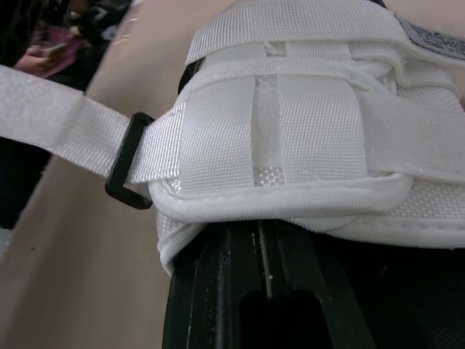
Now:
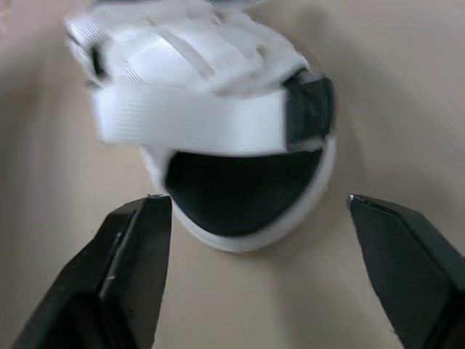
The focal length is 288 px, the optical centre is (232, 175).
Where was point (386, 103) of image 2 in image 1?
out of view
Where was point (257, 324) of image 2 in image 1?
out of view
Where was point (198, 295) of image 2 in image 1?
out of view
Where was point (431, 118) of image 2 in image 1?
out of view
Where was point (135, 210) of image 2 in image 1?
on the gripper
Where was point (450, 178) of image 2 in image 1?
out of view
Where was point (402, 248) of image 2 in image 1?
on the gripper
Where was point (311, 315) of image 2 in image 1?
out of view
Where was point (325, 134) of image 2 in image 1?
out of view
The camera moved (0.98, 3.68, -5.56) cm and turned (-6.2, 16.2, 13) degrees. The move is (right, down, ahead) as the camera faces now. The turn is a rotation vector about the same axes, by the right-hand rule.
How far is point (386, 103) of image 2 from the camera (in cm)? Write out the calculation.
Match in image 1: out of view, so can't triangulate
Depth ≈ 14.1 cm
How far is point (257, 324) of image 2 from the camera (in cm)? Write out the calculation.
Match in image 1: out of view, so can't triangulate
Depth ≈ 10.7 cm
